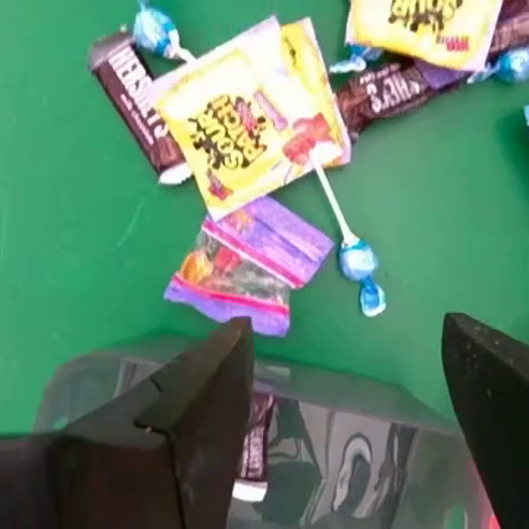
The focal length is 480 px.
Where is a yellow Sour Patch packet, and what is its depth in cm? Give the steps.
Pixel: (434, 30)
Opposite edges: (350, 35), (492, 35)
Apparent size = 492 - 350 = 142 px
Physical size: about 7.3 cm
Depth = focal length * physical size / apparent size = 480 * 7.3 / 142 = 24.7 cm
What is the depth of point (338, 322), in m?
0.281
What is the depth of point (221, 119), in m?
0.256
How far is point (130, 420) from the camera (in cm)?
6.1
